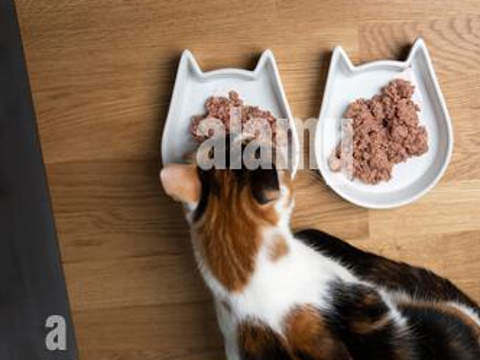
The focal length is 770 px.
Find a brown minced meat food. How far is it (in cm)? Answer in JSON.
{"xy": [383, 133], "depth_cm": 69.5}
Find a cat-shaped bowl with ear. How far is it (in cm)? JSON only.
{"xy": [367, 87], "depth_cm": 70.1}
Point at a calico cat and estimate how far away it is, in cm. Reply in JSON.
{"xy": [314, 282], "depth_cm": 64.7}
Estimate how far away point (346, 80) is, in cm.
70.0
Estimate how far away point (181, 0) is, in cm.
69.0
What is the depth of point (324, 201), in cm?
71.6
